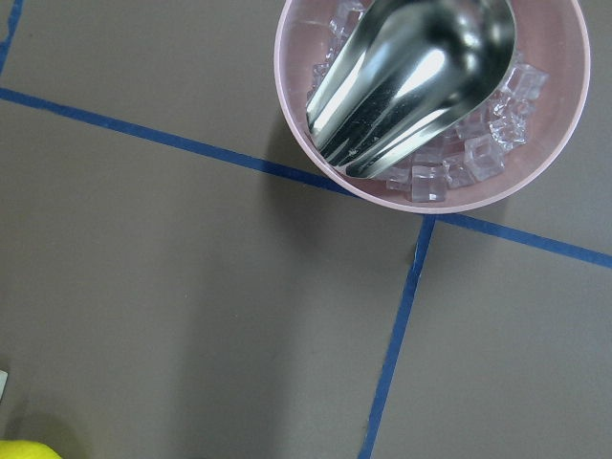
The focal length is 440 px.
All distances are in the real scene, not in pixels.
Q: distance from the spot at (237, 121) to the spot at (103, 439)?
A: They're about 29.2cm apart.
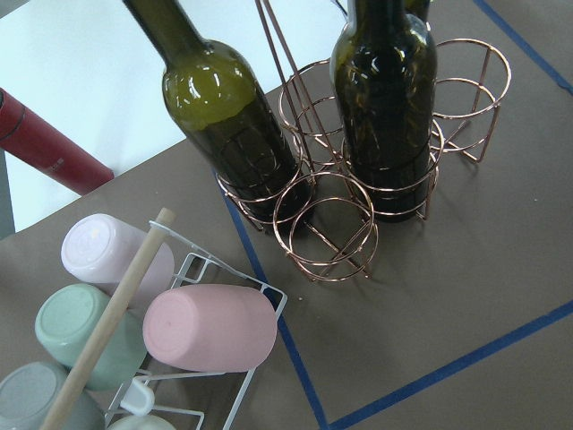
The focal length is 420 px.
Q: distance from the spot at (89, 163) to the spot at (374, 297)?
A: They're about 44.5cm apart.
